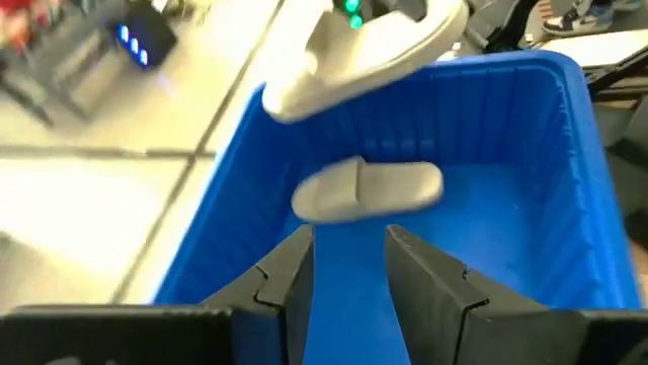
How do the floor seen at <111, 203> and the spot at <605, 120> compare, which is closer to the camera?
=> spot at <605, 120>
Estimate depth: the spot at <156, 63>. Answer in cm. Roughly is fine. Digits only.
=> 301
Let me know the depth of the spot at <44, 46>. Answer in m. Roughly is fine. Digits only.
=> 2.66
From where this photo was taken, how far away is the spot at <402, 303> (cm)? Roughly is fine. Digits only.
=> 9
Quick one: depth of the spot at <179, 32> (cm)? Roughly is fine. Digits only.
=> 331
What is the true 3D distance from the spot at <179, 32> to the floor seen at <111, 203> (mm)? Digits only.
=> 2052
